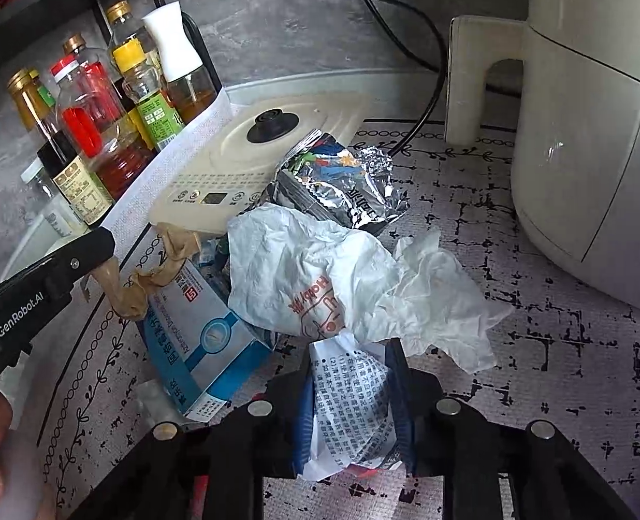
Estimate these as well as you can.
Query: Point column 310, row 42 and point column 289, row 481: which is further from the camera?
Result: point column 310, row 42
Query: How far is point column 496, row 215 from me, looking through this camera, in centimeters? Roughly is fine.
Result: 20 centimeters
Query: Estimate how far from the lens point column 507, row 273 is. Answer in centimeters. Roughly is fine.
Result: 17 centimeters
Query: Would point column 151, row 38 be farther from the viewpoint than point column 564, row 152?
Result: yes
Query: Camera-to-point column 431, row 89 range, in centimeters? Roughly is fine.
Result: 29 centimeters
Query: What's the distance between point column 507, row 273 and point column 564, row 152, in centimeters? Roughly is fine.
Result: 9 centimeters
